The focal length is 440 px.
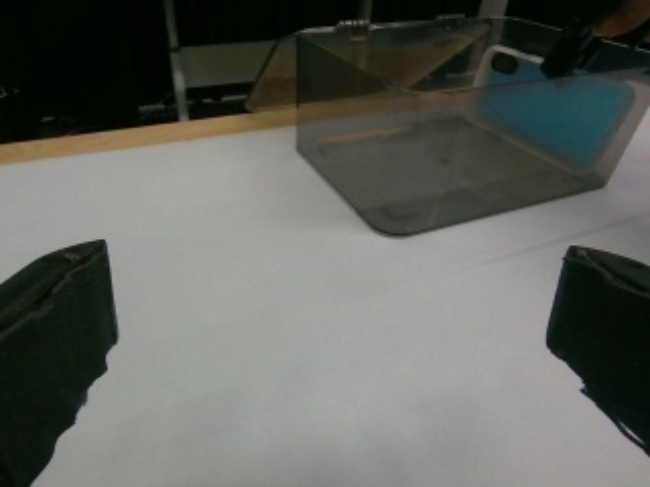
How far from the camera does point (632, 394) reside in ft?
0.243

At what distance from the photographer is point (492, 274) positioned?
280 mm

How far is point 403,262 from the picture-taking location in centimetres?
28.2

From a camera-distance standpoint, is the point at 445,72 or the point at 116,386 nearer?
the point at 116,386

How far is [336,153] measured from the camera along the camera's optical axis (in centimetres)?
33.0

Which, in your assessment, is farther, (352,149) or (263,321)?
(352,149)

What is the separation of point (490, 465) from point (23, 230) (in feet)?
1.004

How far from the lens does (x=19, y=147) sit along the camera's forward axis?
0.423 m

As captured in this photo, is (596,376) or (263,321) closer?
(596,376)

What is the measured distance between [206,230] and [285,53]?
19.1cm

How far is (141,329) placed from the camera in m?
0.223

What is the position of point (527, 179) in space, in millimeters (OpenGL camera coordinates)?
(143, 45, -325)

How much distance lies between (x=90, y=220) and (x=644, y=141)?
20.33 inches

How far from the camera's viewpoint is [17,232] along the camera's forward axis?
0.280 metres

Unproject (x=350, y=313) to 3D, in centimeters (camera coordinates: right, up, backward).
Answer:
(1.3, -3.9, -24.4)

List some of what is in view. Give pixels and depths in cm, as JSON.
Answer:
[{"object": "box", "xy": [470, 130], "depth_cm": 27.3}]

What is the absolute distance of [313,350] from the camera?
222 mm

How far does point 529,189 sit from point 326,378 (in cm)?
21.8
